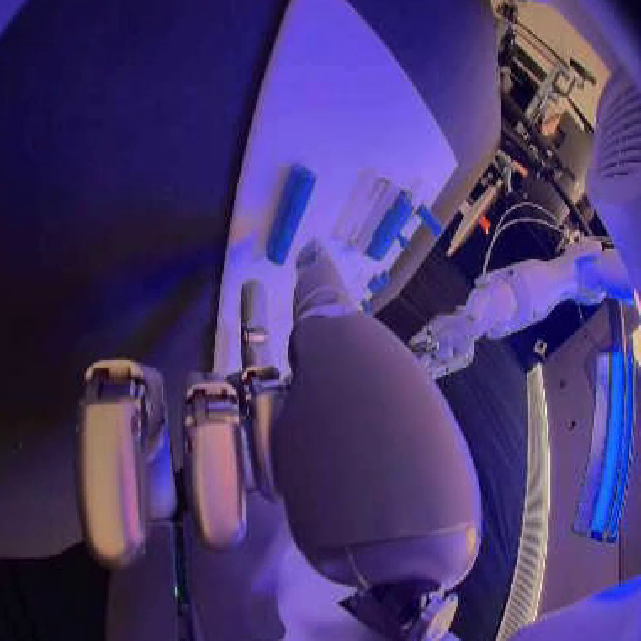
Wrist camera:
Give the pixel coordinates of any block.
(290, 212)

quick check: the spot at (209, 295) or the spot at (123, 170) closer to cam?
the spot at (123, 170)

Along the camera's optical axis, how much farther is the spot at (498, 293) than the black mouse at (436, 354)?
I can't see the black mouse here.

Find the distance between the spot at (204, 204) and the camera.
around 9.5 cm

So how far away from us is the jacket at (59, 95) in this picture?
I don't see the jacket anywhere in the frame.

